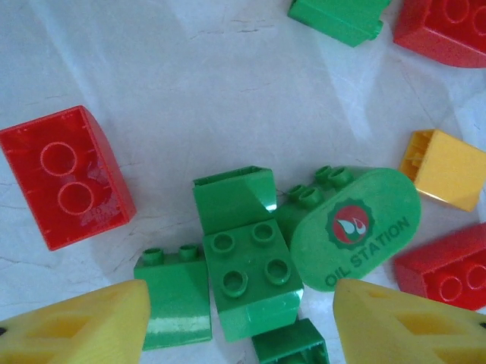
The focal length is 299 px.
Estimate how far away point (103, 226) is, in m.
0.12
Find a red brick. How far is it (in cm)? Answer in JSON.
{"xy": [67, 176], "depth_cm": 11.4}
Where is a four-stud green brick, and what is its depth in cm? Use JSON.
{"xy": [250, 277], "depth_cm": 10.8}
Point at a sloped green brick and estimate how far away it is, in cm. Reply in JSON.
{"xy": [176, 291], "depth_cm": 13.0}
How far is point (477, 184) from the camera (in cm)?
15.1
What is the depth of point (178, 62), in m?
0.14
